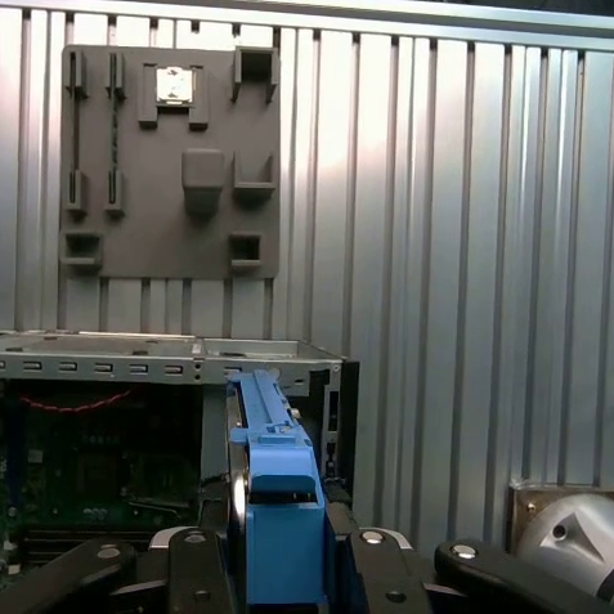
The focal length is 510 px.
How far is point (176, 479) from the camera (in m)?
0.479
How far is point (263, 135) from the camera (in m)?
0.491
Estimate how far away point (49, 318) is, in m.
0.486
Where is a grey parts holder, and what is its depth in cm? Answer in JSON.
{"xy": [171, 130], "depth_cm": 48.2}
